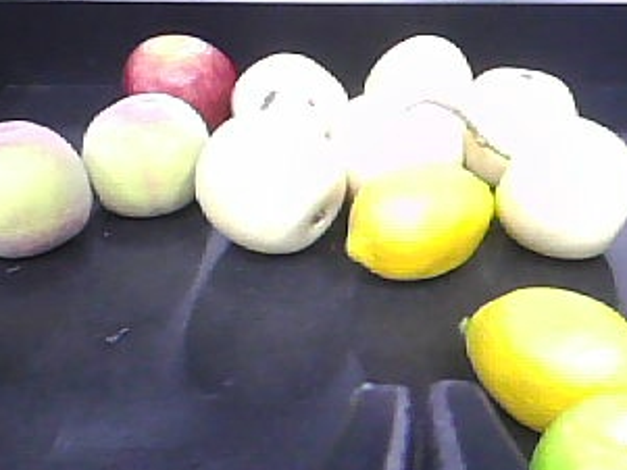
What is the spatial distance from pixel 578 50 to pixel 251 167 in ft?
1.122

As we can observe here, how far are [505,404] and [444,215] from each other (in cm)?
12.9

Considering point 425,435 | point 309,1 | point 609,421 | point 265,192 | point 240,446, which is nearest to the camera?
point 425,435

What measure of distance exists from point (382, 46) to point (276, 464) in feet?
1.376

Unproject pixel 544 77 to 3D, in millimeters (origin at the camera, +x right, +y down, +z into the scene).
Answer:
(151, -103, 660)

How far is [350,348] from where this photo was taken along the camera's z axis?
1.774 feet

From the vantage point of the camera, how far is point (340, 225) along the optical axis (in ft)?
2.116

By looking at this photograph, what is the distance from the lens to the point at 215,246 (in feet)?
2.063

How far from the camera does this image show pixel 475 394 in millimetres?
111

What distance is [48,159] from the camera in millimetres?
603

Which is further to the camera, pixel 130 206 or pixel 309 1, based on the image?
pixel 309 1

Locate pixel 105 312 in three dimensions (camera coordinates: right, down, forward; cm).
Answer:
(-11.2, 4.2, 57.5)

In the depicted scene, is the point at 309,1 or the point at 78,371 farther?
the point at 309,1

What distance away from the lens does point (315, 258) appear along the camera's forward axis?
24.19 inches

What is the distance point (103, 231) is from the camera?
0.646 meters

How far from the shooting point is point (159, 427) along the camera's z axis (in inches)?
19.55

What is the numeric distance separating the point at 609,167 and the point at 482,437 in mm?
485

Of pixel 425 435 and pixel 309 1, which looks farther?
pixel 309 1

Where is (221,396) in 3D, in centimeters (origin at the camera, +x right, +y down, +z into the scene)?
(-4.4, 7.9, 51.4)

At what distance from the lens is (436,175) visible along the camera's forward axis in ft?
1.879

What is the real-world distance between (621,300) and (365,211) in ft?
0.498

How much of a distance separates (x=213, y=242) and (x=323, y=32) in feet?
0.786

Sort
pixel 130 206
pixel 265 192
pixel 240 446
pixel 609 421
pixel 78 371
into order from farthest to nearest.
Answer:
pixel 130 206 → pixel 265 192 → pixel 78 371 → pixel 240 446 → pixel 609 421
